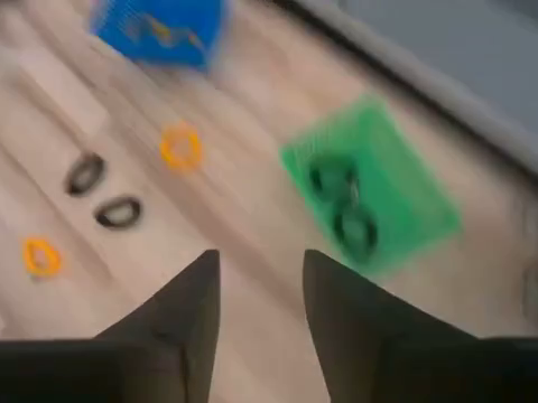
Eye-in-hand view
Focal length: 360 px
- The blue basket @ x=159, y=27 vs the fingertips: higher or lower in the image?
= higher
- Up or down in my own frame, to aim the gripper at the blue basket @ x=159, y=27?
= up
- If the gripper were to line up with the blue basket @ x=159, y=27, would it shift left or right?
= left
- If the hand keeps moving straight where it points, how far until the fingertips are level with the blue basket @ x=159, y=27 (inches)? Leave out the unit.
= 17
